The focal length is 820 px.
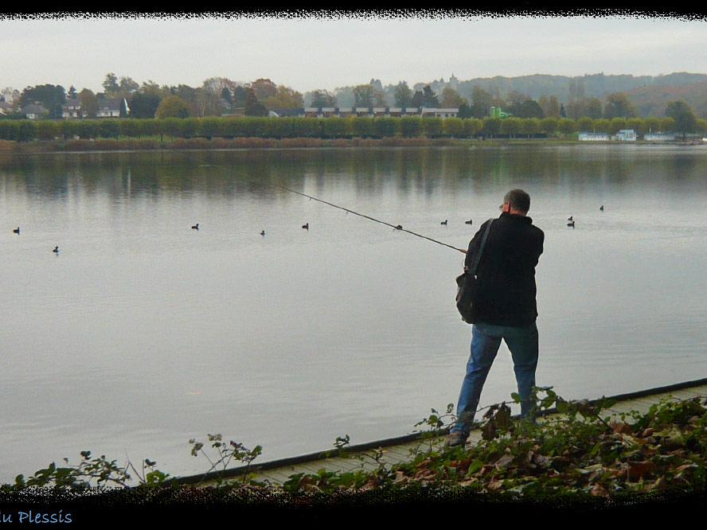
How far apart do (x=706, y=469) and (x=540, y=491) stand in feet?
2.70

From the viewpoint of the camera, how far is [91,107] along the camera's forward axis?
42.1m

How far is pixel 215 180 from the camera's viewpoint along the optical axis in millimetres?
56129

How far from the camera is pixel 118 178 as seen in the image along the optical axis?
57.1 metres

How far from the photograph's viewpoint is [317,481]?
5258 millimetres

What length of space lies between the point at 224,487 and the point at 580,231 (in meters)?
25.5

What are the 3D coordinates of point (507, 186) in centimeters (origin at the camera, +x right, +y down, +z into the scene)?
(912, -464, 4857)

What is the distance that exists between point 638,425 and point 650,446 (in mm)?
677

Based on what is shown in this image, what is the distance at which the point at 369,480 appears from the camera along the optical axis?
5030 mm

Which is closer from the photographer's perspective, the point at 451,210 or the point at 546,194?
the point at 451,210

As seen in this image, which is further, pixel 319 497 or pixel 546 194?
pixel 546 194

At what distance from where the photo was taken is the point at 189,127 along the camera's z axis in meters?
56.0

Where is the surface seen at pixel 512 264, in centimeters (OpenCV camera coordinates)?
(114, 0, 590)

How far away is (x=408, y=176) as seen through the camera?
58.0 meters

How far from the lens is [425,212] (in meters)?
35.9

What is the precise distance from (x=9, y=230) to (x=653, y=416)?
2839 cm

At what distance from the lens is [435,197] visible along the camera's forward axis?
4253cm

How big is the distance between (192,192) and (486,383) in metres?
38.5

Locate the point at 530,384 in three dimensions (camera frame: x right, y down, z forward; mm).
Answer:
(1314, 889, 6095)

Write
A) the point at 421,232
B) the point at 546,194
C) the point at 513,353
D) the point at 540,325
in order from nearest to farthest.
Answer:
1. the point at 513,353
2. the point at 540,325
3. the point at 421,232
4. the point at 546,194

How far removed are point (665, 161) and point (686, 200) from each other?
3598 cm

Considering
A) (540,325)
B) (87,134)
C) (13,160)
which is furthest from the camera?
(13,160)

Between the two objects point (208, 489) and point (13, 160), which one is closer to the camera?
point (208, 489)
